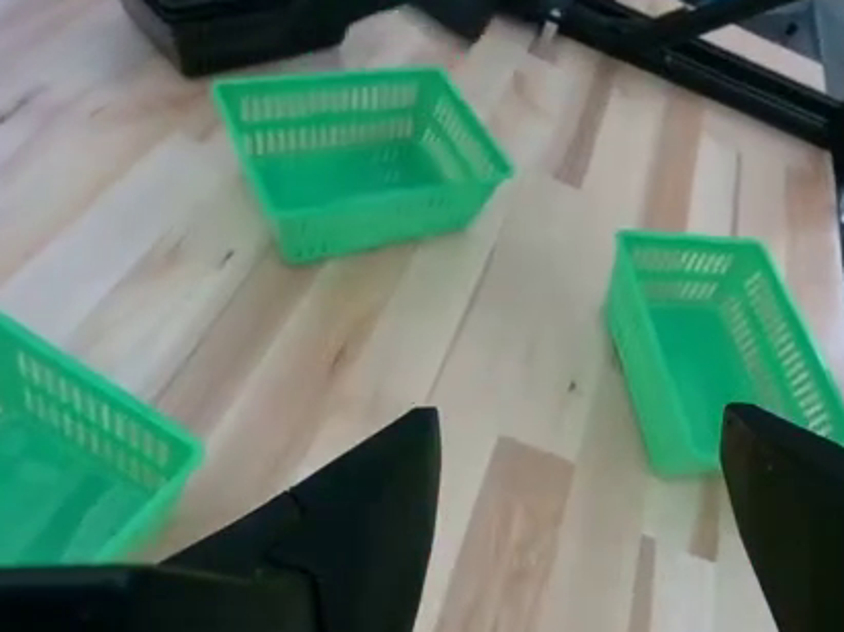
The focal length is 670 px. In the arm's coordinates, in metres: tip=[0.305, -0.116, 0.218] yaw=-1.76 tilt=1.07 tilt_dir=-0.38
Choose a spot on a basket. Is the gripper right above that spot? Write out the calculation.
Basket: at (707, 327)
Spot straight below the gripper: below the picture
Gap right in the picture ≈ 0.197 m
Gap up in the picture ≈ 0.237 m
Picture right, in the arm's axes = (cos(yaw), sin(yaw)) = (cos(-1.76), sin(-1.76)) = (-0.188, -0.982)
Picture up, in the arm's axes = (-sin(yaw), cos(yaw)) = (0.982, -0.188)
Move = gap right * picture right + gap up * picture up = 0.197 * (-0.188, -0.982) + 0.237 * (0.982, -0.188) = (0.196, -0.238) m
Goal = tip + move = (0.305, -0.116) + (0.196, -0.238) = (0.501, -0.354) m
Length of the move = sqrt(0.196^2 + (-0.238)^2) = 0.308 m
Lined up (within 0.02 m)? 0.308 >= 0.02, so no
